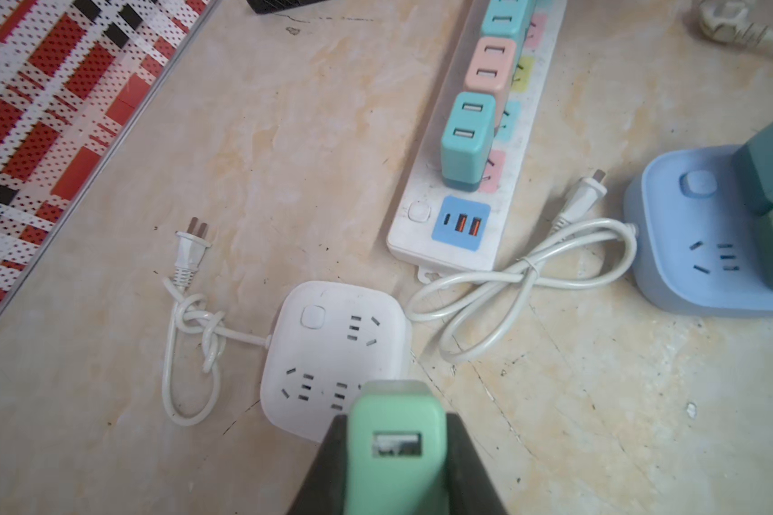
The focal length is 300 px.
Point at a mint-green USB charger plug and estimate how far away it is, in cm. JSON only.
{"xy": [397, 498], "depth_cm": 7.3}
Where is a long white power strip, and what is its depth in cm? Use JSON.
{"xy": [436, 257], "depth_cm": 21.3}
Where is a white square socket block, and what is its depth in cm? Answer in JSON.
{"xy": [340, 343], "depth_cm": 20.9}
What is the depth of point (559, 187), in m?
0.239
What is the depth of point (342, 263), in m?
0.260
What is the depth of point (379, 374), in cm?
19.8
